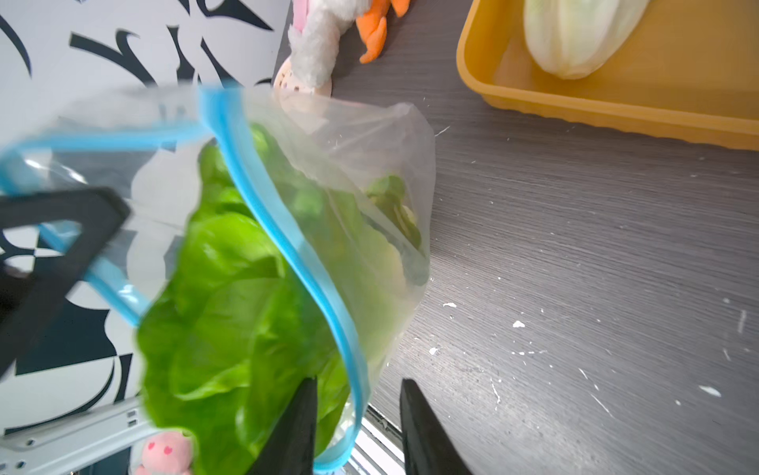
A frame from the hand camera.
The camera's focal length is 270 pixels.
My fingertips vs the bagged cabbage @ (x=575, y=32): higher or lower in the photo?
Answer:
lower
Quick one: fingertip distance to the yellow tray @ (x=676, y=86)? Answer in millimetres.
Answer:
about 347 mm
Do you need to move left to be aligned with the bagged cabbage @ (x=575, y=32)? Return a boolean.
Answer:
false
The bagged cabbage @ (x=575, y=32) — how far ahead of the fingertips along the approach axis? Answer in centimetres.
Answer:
about 20.4 cm
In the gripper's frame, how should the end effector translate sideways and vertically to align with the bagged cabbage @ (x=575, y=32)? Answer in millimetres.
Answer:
right 170 mm and up 132 mm
